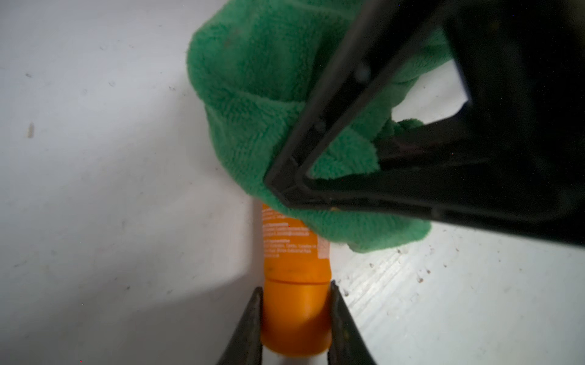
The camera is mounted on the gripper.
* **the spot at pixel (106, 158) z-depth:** 0.103 m
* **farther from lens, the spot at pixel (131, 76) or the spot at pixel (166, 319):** the spot at pixel (131, 76)
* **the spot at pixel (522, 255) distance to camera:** 0.119 m
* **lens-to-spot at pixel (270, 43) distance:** 0.073 m
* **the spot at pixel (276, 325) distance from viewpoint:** 0.080 m
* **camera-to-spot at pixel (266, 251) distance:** 0.091 m
